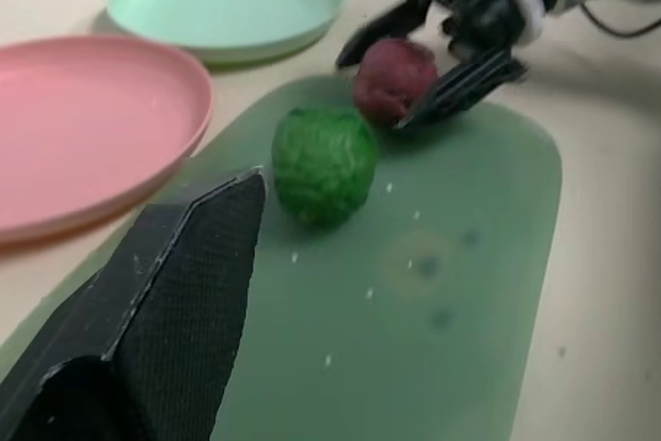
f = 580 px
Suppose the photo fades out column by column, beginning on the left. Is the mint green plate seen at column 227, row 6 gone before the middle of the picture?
yes

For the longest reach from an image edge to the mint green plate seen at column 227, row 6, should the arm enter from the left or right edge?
right

